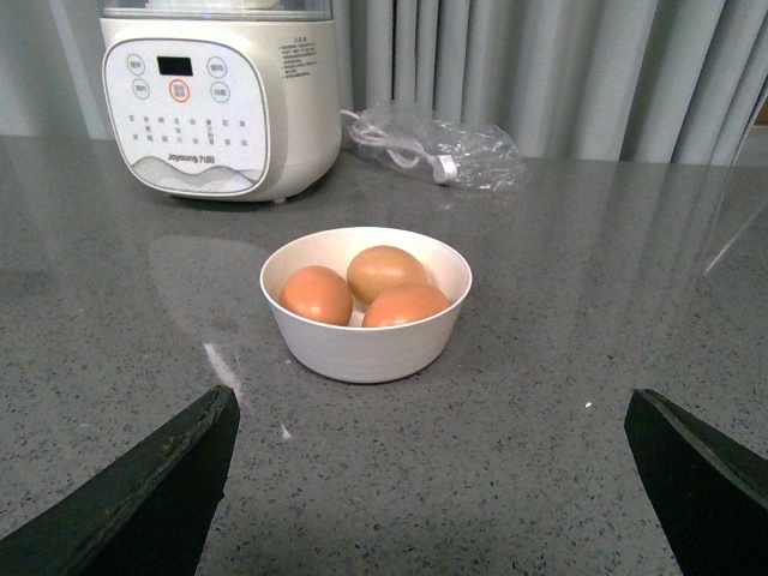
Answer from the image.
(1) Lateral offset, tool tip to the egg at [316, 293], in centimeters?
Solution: It comes to 4.6 centimeters to the left.
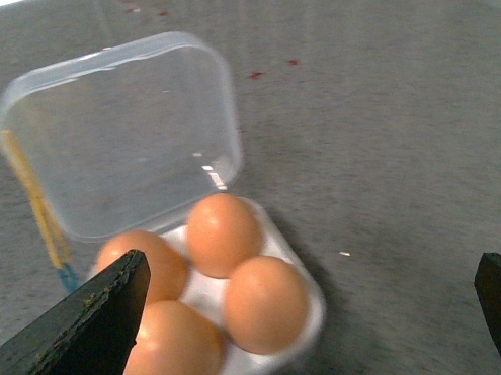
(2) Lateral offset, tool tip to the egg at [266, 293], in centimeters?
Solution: It comes to 1.1 centimeters to the left.
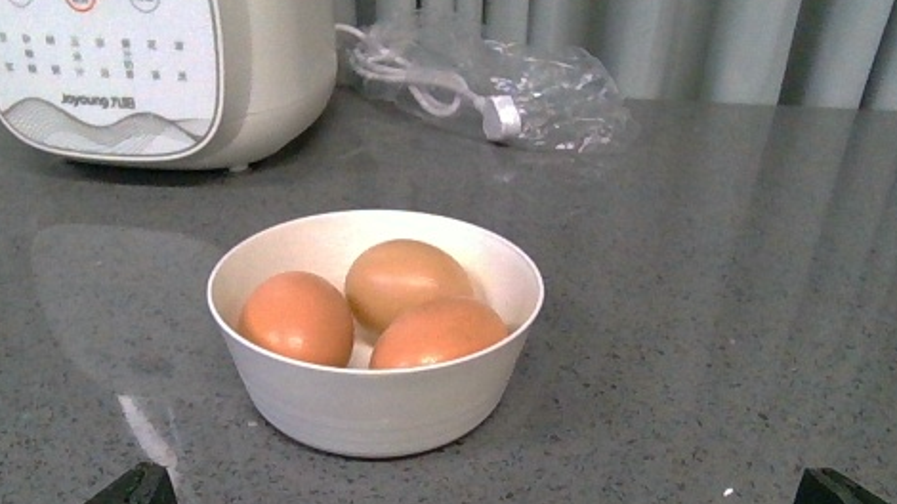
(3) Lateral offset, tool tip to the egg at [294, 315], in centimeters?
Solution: It comes to 4.8 centimeters to the left.
